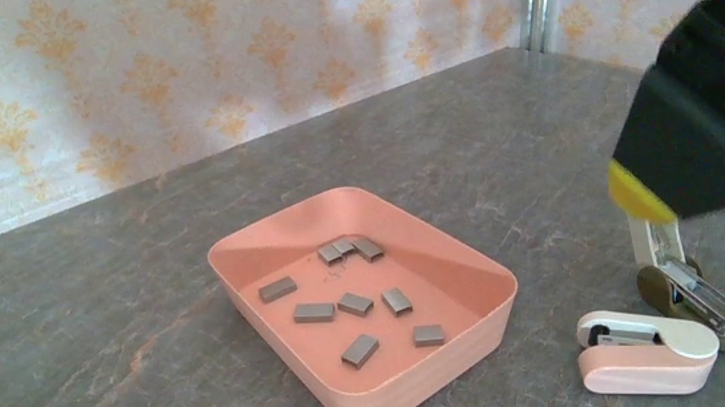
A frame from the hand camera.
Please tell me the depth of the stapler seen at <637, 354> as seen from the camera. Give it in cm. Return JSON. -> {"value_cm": 27.0}
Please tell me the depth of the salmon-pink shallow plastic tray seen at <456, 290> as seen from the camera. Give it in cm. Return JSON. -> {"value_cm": 34.6}
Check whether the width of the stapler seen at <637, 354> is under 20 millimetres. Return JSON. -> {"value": false}
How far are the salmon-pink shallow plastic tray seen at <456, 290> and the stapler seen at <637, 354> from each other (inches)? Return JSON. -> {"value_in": 4.5}
